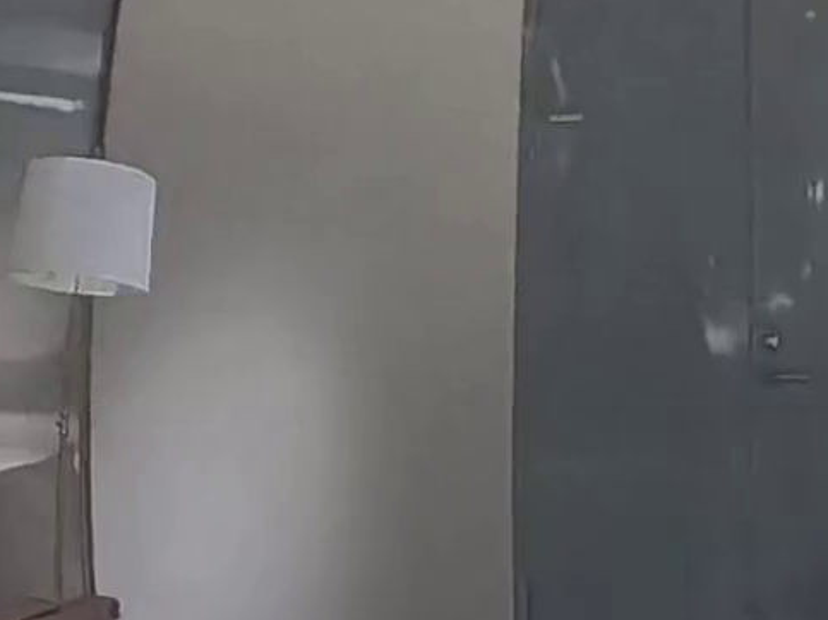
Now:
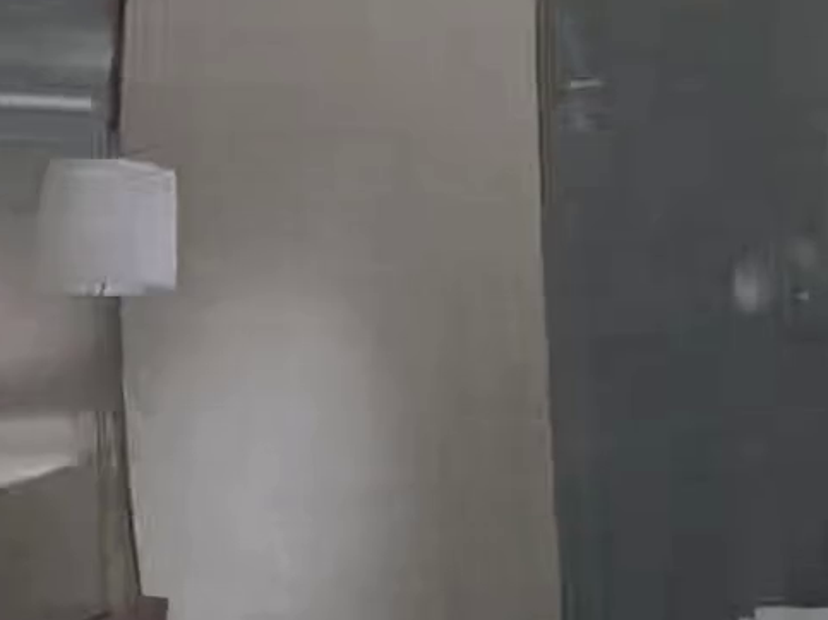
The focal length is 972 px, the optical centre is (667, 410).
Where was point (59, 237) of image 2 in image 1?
[36, 233]
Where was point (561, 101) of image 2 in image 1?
[542, 134]
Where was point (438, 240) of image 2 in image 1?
[411, 264]
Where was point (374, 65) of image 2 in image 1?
[360, 87]
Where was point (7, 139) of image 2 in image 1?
out of view
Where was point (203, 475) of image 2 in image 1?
[164, 483]
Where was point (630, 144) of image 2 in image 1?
[607, 180]
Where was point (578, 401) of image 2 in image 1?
[541, 432]
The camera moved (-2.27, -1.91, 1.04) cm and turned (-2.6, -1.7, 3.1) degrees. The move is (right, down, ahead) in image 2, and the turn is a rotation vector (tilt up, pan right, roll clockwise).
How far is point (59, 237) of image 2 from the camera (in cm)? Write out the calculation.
Match in image 1: (36, 233)
Lens distortion: too large to triangulate
Depth ≈ 196.1 cm
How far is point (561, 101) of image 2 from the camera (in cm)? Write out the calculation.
Match in image 1: (542, 134)
Lens distortion: too large to triangulate
Depth ≈ 282.3 cm
